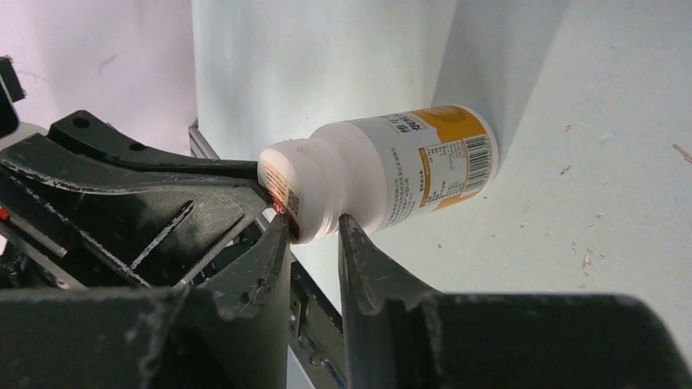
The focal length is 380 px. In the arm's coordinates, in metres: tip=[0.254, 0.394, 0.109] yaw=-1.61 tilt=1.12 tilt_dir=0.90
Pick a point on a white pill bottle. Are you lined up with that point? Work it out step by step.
White pill bottle: at (385, 167)
Spot straight below the gripper: (475, 181)
Error right in the image ≈ 0.012 m (as if seen from straight overhead; perspective puts the point's pixel left of the landing spot)
Error up in the image ≈ 0.021 m
Image right, in the arm's axes = (cos(yaw), sin(yaw)) = (cos(-1.61), sin(-1.61)) = (-0.039, -0.999)
Image up, in the arm's axes = (-sin(yaw), cos(yaw)) = (0.999, -0.039)
Move = error right * image right + error up * image up = 0.012 * (-0.039, -0.999) + 0.021 * (0.999, -0.039) = (0.021, -0.013) m
Target = tip + move = (0.254, 0.394) + (0.021, -0.013) = (0.275, 0.381) m
Distance to move = sqrt(0.021^2 + (-0.013)^2) = 0.025 m
Lined up (within 0.02 m)? 0.025 >= 0.02, so no
